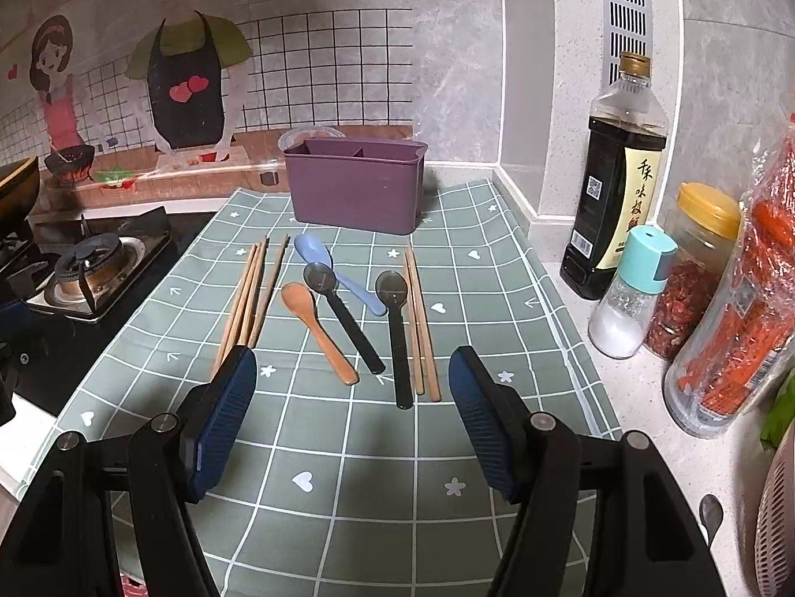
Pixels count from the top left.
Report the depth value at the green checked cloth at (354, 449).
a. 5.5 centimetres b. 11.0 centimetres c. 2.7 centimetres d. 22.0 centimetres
d.
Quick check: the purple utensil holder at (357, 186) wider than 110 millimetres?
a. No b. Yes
b.
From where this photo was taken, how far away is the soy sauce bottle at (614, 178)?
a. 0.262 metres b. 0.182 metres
a.
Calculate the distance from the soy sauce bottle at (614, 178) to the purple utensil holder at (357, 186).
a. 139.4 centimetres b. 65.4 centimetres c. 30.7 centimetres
c.
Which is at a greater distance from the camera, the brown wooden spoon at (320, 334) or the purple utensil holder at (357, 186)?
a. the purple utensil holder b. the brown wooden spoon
a.
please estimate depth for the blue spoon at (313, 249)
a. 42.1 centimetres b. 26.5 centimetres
a.
